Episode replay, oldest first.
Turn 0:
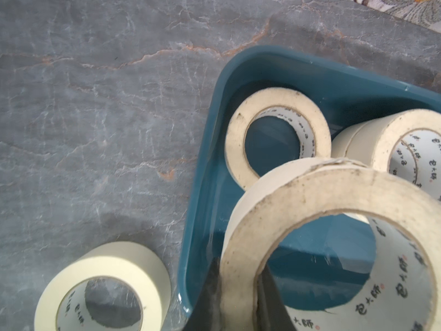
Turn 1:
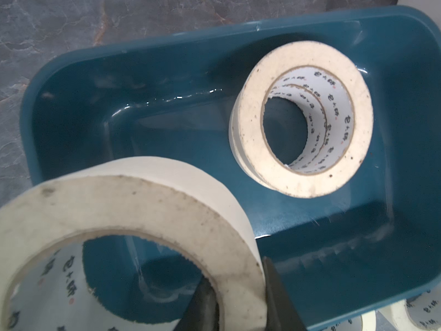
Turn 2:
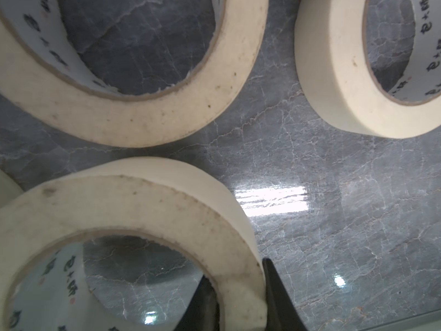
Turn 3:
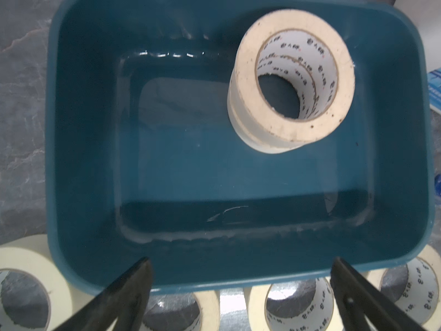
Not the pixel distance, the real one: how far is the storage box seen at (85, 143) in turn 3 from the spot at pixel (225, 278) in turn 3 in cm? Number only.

17.4

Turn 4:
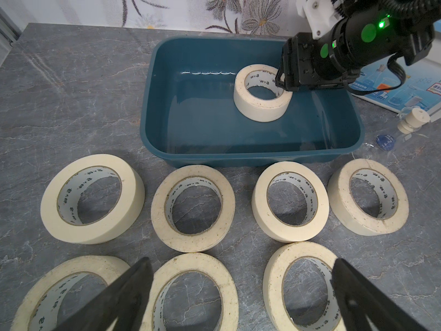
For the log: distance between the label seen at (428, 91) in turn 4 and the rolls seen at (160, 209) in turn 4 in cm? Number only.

52.6

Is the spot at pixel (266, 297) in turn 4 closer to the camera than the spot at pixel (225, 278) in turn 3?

No

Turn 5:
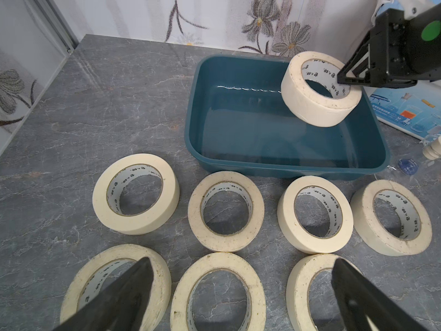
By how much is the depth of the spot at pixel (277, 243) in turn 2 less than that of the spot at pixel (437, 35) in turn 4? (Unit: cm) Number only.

10.2

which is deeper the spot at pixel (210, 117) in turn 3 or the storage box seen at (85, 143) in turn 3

spot at pixel (210, 117) in turn 3

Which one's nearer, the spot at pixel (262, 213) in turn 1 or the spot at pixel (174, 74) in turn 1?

spot at pixel (174, 74) in turn 1

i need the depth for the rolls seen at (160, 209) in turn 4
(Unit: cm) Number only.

26.3

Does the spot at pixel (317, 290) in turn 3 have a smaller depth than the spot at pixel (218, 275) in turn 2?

No

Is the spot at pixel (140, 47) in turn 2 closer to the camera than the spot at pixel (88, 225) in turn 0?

Yes

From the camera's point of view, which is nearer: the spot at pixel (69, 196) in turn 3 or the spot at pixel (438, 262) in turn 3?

spot at pixel (69, 196) in turn 3

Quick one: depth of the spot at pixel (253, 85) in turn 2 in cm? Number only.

11.7

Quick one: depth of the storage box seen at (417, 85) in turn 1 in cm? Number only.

16.7

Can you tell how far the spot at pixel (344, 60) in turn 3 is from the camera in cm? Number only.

16.0

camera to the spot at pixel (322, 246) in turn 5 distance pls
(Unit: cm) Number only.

25.7

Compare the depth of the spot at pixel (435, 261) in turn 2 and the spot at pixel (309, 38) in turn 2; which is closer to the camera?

spot at pixel (309, 38) in turn 2

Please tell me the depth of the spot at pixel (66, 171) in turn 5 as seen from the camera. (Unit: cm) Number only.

34.8

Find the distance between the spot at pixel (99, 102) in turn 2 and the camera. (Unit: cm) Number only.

8.1

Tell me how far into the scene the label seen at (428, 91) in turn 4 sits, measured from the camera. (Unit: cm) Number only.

31.5

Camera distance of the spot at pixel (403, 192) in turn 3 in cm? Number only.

18.8

